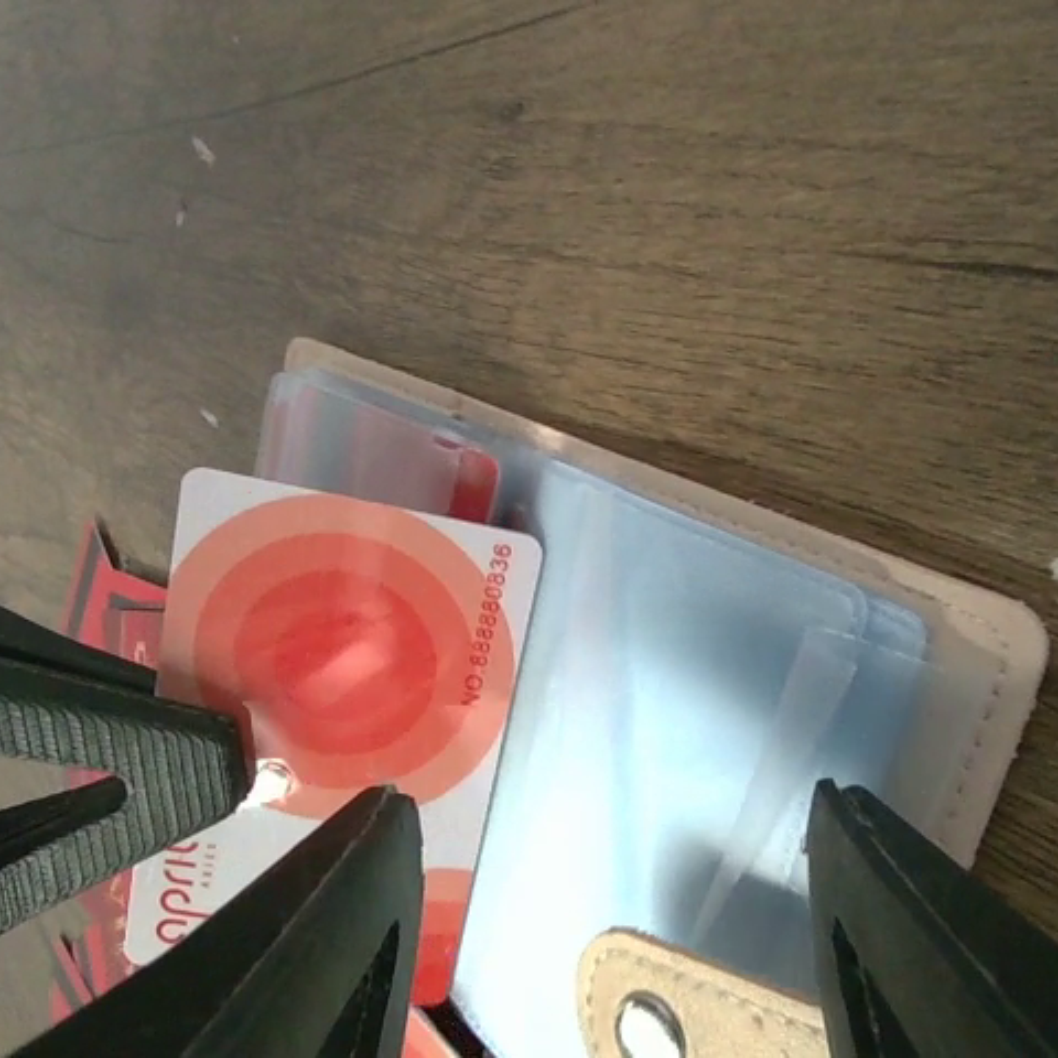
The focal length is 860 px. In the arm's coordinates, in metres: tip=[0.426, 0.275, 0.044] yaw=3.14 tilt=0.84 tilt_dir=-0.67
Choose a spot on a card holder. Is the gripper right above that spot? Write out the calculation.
Card holder: pixel (728, 655)
Going straight down, the gripper lands at: (714, 803)
Error right in the image ≈ 0.003 m
Error up in the image ≈ 0.019 m
Image right, in the arm's axes = (cos(yaw), sin(yaw)) = (cos(3.14), sin(3.14)) = (-1.000, 0.002)
Image up, in the arm's axes = (-sin(yaw), cos(yaw)) = (-0.002, -1.000)
Move = error right · image right + error up · image up = 0.003 · (-1.000, 0.002) + 0.019 · (-0.002, -1.000) = (-0.003, -0.019) m
Goal = tip + move = (0.426, 0.275) + (-0.003, -0.019) = (0.423, 0.256) m
Length of the move = √((-0.003)² + (-0.019)²) = 0.019 m
Lined up (within 0.02 m)? 0.019 < 0.02, so yes
